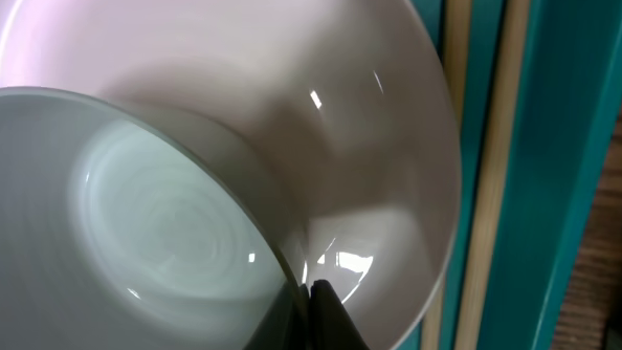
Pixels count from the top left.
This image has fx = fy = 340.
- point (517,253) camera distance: 10.5 cm.
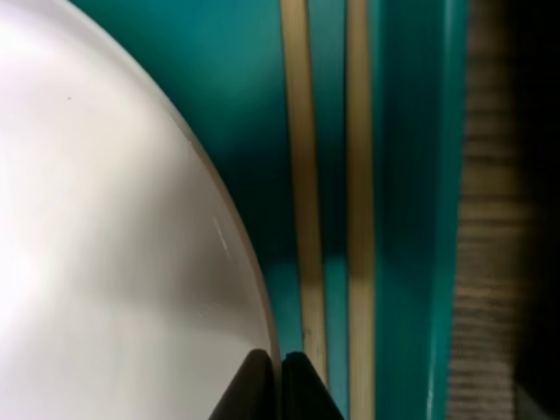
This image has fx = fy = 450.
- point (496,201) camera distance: 11.8 cm.
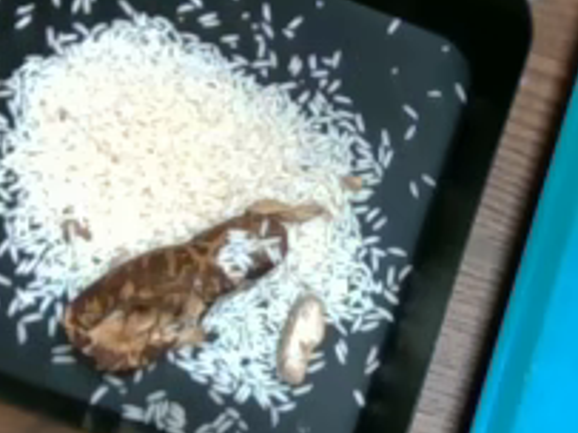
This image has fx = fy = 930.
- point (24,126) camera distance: 31.7 cm.
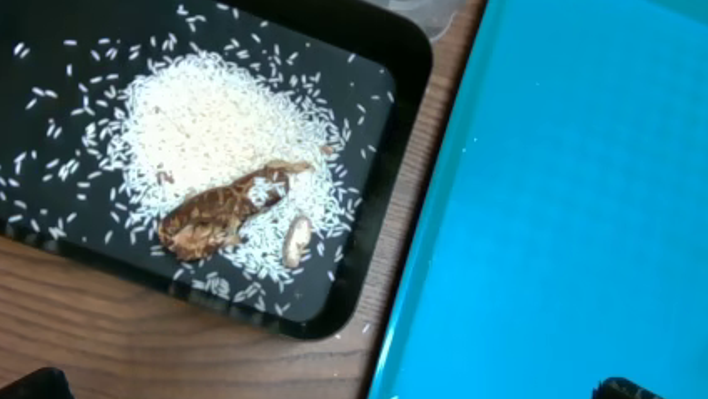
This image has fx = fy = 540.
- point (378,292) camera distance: 30.8 cm.
